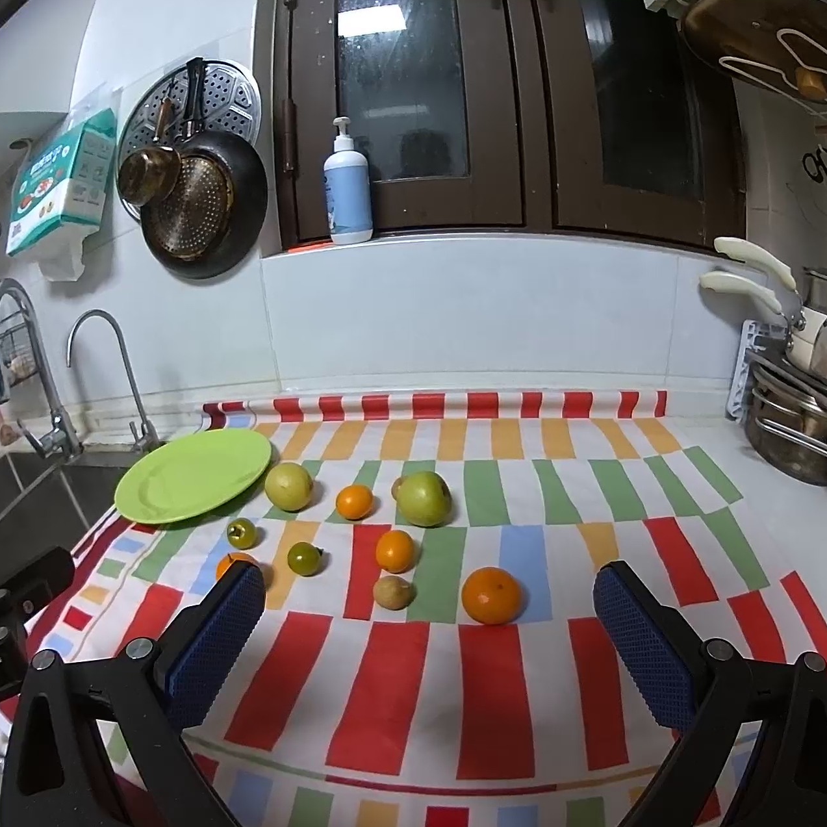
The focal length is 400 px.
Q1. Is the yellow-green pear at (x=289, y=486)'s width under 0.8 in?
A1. No

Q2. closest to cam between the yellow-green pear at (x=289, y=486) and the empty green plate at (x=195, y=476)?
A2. The yellow-green pear is closest.

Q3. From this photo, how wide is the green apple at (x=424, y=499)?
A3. Roughly 4.9 cm.

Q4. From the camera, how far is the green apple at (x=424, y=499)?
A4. The depth is 34.3 cm.

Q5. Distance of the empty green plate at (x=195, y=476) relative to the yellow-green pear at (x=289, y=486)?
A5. Close to 17.8 cm.

